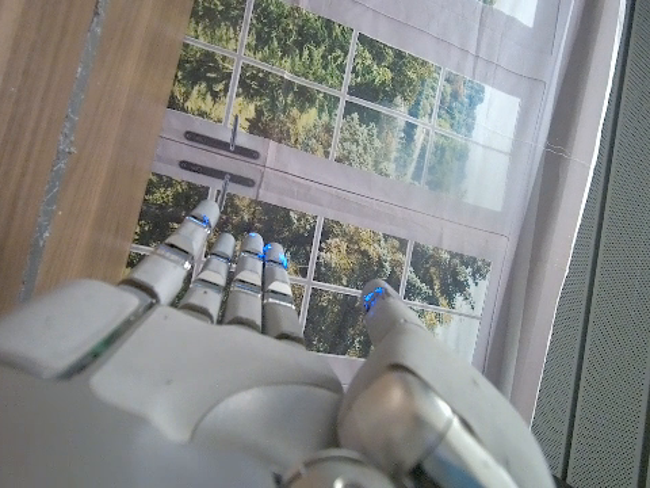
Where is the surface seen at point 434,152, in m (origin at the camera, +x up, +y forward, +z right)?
(0.168, 0.644, 0.212)

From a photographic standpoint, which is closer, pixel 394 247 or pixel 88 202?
pixel 88 202

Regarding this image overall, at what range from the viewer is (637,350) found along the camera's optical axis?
44.36 inches

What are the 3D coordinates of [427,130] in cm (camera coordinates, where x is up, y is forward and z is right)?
(20.6, 63.9, 19.7)

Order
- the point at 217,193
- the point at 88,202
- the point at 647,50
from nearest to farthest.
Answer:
the point at 88,202
the point at 217,193
the point at 647,50

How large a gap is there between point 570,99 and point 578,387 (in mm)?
977

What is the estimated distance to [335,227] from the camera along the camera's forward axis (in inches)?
22.43

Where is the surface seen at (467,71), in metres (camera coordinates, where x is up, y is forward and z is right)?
(0.325, 0.672, 0.285)

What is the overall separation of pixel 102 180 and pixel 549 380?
1.567 meters

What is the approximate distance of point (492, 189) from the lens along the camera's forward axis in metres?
0.692

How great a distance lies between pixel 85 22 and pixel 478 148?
681 mm

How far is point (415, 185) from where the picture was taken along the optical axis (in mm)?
629

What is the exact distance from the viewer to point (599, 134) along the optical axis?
2.456ft

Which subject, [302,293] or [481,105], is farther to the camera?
[481,105]

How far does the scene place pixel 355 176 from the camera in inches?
23.04

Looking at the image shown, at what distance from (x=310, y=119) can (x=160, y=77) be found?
0.829 feet

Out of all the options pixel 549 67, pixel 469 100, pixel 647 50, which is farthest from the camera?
pixel 647 50

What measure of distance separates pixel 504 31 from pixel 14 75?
838 millimetres

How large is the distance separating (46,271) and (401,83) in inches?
24.59

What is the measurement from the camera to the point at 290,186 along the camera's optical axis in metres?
0.539

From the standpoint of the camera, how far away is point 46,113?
0.180 m

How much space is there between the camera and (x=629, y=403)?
43.79 inches

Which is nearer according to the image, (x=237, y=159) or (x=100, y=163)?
(x=100, y=163)
